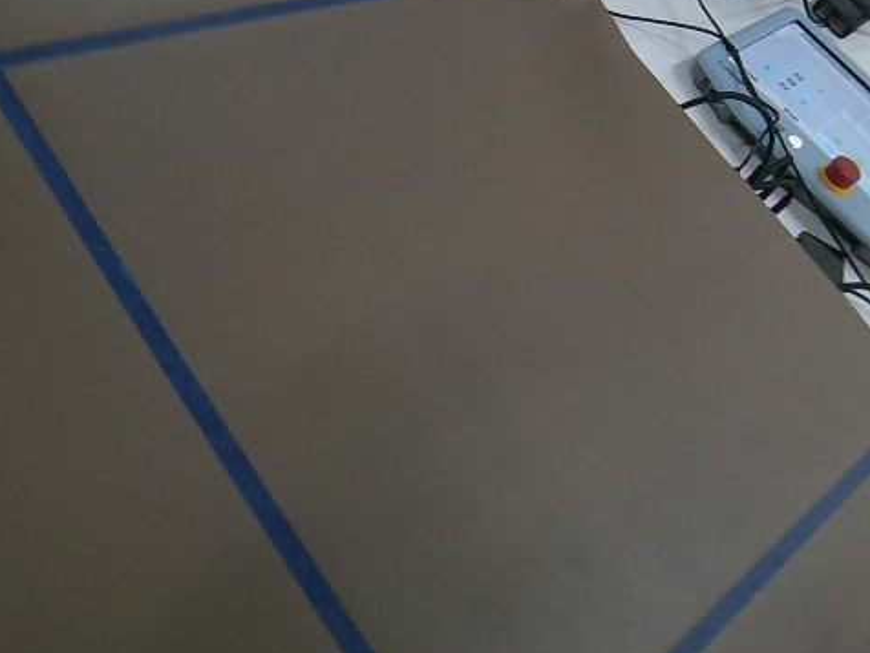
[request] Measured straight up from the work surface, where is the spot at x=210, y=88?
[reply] 0.0in.
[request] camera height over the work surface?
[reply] 13.1in.
